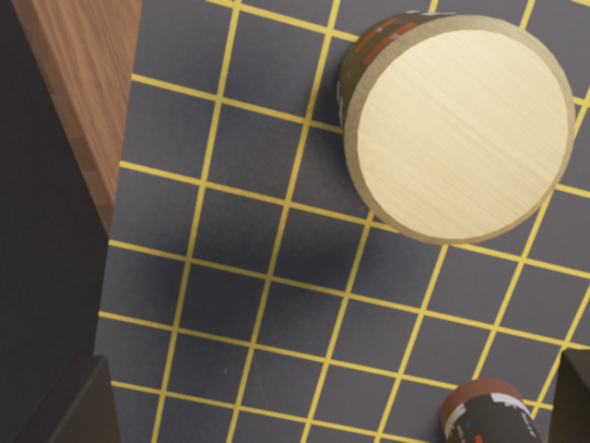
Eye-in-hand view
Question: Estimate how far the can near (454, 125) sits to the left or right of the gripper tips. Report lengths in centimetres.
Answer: Right by 3.7 cm.

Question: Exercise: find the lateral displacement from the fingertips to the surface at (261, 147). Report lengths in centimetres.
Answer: Left by 3.6 cm.

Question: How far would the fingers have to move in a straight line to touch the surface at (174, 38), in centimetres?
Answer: 20.8 cm.

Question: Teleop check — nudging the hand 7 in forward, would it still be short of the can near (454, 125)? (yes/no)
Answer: No.

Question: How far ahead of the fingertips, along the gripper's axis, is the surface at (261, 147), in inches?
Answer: 7.2 in.

